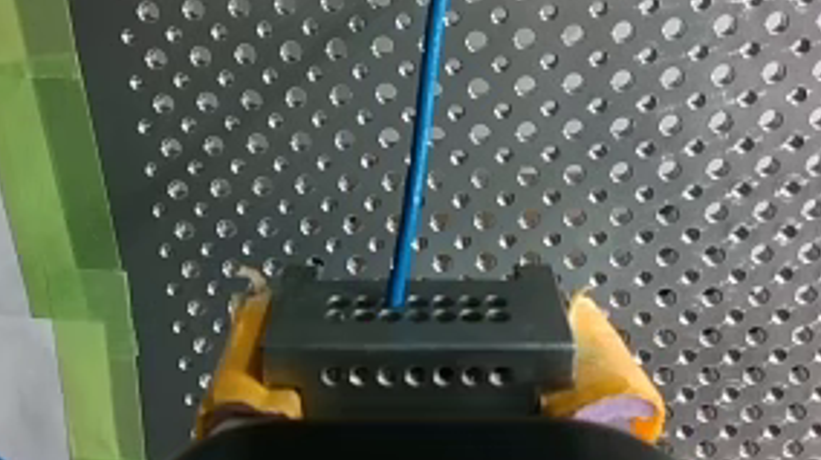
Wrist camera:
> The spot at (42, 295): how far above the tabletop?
0 mm
